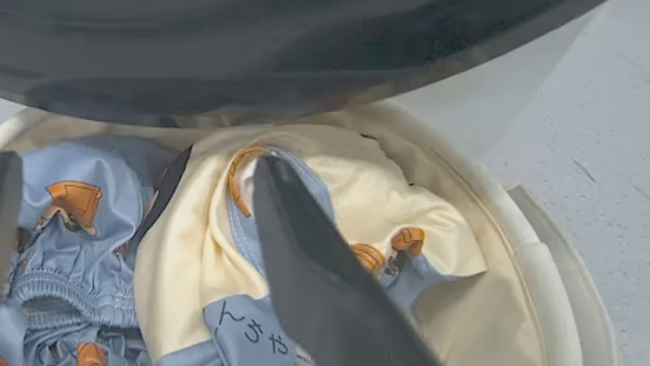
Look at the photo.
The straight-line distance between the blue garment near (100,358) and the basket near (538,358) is 20.0 cm.
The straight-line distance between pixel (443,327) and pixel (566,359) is 8.5 cm.
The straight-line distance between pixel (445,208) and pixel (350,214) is 5.8 cm.
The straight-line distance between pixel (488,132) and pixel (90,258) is 28.6 cm.
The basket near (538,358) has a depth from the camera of 30.9 cm.
